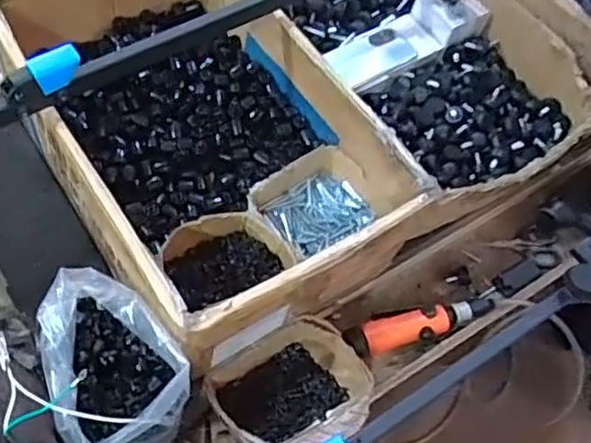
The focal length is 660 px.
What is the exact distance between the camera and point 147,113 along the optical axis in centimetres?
92.7

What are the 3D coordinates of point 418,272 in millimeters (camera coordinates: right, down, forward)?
(170, 72, 960)

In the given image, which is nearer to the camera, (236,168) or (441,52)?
(236,168)

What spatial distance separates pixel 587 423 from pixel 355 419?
1.052 m

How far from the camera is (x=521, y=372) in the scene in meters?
1.568

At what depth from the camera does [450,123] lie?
0.966 meters

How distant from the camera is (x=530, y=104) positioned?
3.354 ft

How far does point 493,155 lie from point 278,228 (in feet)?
1.041

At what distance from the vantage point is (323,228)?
883mm

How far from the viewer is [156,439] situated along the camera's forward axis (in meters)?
0.648

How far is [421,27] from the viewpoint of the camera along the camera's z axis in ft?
3.475

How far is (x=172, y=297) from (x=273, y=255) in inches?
8.12

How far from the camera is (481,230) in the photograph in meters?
1.035

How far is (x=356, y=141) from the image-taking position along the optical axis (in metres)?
0.858

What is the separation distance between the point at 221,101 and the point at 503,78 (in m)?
0.424

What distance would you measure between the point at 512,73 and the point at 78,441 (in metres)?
0.837

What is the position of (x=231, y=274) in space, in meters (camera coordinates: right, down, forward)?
(-0.081, 0.066, 0.814)

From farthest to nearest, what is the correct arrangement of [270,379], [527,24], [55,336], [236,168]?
[527,24]
[236,168]
[270,379]
[55,336]

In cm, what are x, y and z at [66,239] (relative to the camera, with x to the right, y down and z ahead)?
(-30.7, 2.4, 85.4)

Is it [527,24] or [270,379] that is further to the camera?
[527,24]

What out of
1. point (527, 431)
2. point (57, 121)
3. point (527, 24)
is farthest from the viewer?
point (527, 431)

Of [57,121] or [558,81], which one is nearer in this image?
[57,121]

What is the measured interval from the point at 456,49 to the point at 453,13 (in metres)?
0.054
